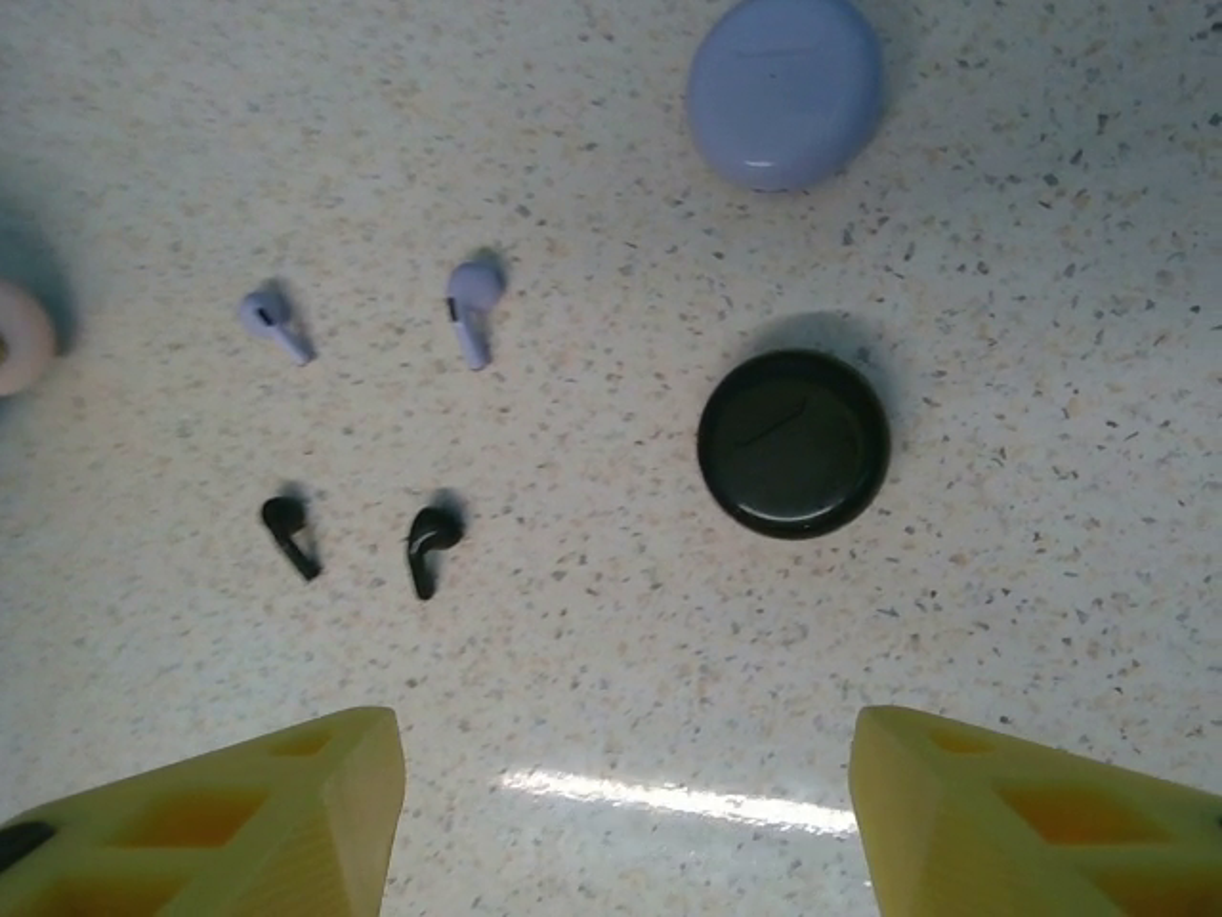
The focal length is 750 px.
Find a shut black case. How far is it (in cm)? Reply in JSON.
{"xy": [791, 442], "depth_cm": 18.7}
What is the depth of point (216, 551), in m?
0.29
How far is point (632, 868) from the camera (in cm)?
23.0
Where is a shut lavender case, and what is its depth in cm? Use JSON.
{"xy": [785, 86], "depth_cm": 18.1}
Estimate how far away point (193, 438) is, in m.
0.29
